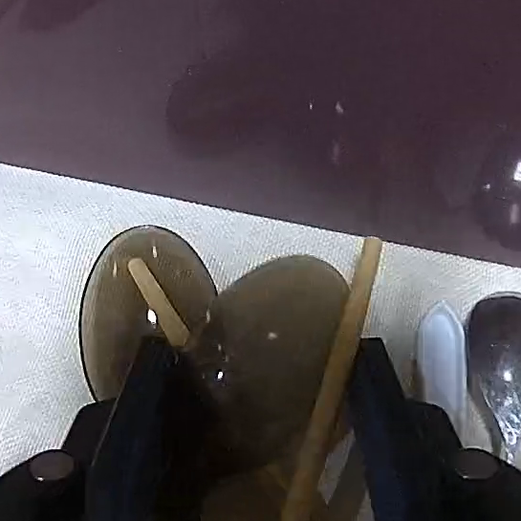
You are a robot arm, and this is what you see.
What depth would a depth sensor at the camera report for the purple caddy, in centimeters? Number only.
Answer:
8.9
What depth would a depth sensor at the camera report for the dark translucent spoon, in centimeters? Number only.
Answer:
12.3
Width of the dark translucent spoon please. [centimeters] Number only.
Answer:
2.7
